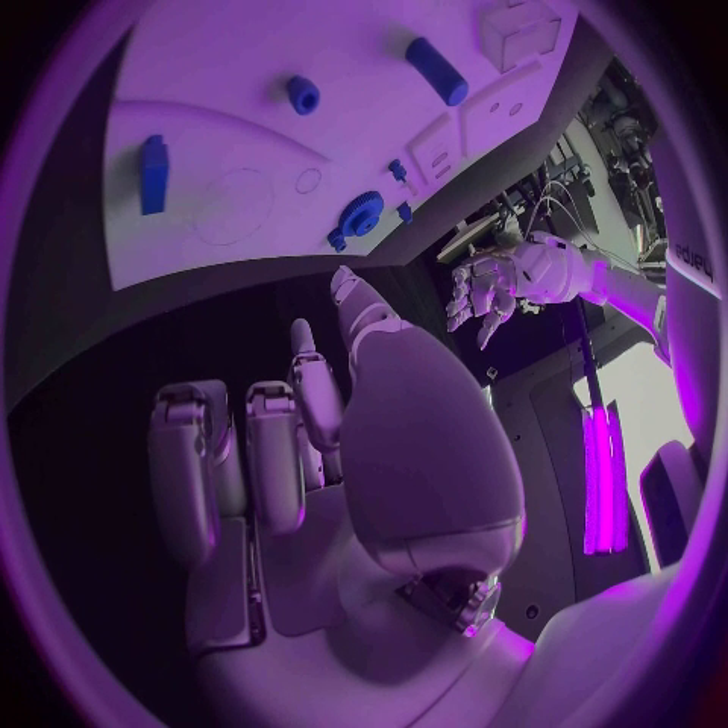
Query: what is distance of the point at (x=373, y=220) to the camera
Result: 23.3 centimetres
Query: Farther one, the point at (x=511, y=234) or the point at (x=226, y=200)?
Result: the point at (x=511, y=234)
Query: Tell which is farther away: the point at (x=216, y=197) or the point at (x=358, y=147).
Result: the point at (x=358, y=147)
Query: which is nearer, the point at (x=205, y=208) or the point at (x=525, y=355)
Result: the point at (x=205, y=208)
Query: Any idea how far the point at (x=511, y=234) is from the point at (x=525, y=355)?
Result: 172.8 centimetres
